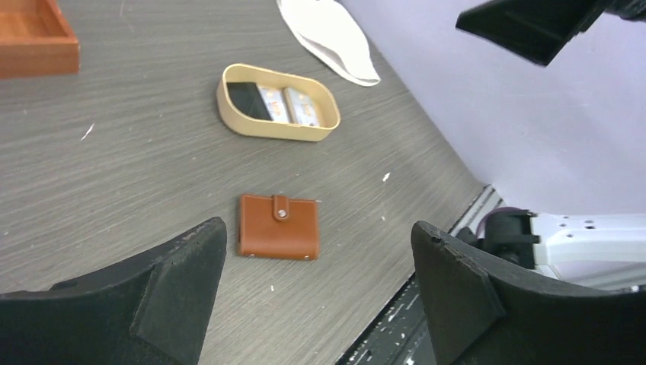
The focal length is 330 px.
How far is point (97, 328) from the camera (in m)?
0.06
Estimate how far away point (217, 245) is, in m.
0.14
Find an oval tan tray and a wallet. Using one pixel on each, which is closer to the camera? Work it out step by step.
Oval tan tray: at (241, 72), depth ≈ 48.1 cm
Wallet: at (279, 218), depth ≈ 40.9 cm
Depths: 40.9 < 48.1
Closer to the camera: wallet
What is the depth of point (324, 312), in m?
0.41
